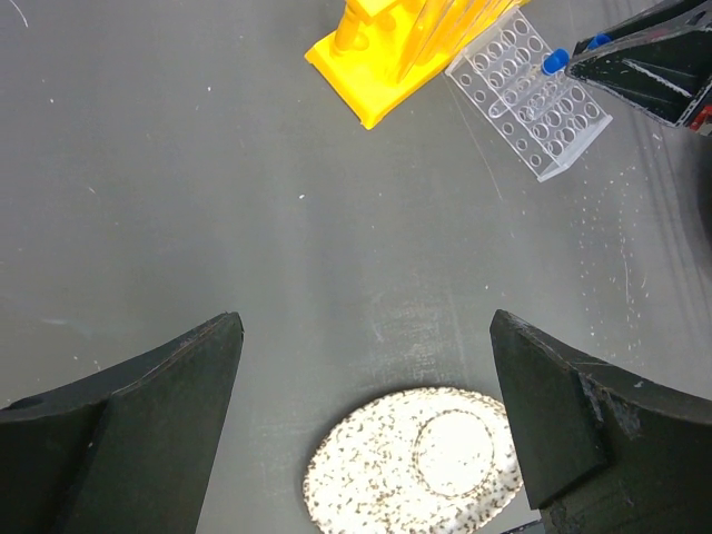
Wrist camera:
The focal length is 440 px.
**Question:** how far is it pixel (536, 444) to pixel (389, 99)
Give it in cm. Format: JSON
**Answer:** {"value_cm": 30.2}

**Question:** Pixel (234, 487) or pixel (487, 253): which one is farther away from the camera? Format: JSON
**Answer:** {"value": "pixel (487, 253)"}

**Question:** Work out how far pixel (28, 111) is from pixel (487, 253). Give it in cm. Format: JSON
**Answer:** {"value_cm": 35.5}

**Question:** Distance, pixel (45, 466) to pixel (600, 186)? Give it in cm. Format: JSON
**Answer:** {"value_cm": 45.6}

**Question:** Pixel (600, 186) or pixel (536, 444): which one is farther away from the camera? Format: JSON
**Answer:** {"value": "pixel (600, 186)"}

**Question:** What's the depth to pixel (389, 99)? Give it in cm. Format: JSON
**Answer:** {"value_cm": 35.0}

